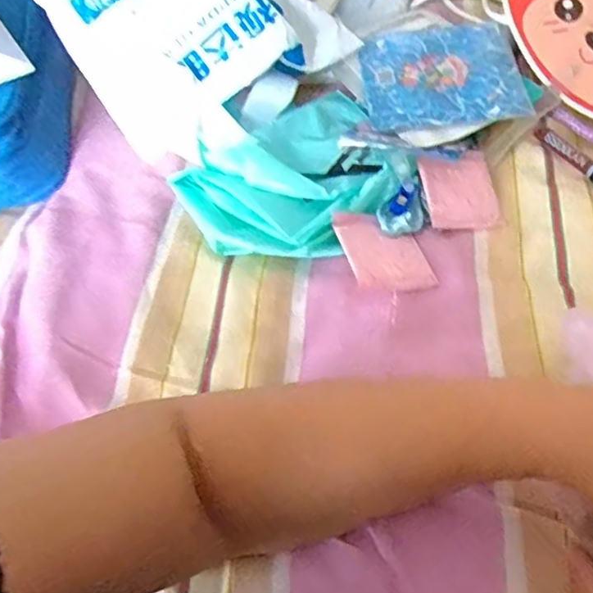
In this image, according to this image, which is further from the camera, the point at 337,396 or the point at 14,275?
the point at 14,275

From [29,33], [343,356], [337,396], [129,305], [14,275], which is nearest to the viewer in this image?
[337,396]

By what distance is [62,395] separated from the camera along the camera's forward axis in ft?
1.330

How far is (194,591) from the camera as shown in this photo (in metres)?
0.332

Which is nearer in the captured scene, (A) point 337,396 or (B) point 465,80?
(A) point 337,396

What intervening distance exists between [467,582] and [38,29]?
0.532 m

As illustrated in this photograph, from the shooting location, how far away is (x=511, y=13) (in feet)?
1.643

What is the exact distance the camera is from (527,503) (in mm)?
318

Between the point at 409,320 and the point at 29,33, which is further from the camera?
the point at 29,33

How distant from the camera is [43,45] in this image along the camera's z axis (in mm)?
566

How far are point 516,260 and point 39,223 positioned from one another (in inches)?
14.49

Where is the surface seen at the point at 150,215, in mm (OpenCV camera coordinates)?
(-113, -61, 494)

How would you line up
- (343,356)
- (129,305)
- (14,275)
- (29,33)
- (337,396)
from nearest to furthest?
(337,396) < (343,356) < (129,305) < (14,275) < (29,33)

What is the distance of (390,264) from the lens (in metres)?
0.412

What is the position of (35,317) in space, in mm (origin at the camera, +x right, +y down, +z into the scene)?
(-180, 16, 442)

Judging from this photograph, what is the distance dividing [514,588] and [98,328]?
307mm

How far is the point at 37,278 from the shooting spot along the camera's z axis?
47.4 cm

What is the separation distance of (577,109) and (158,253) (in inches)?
13.59

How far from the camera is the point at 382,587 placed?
306mm

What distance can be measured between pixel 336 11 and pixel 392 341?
0.337 m

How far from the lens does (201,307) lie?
423mm

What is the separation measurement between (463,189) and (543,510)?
0.236 meters

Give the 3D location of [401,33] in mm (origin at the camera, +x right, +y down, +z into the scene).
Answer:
(92, -224, 540)
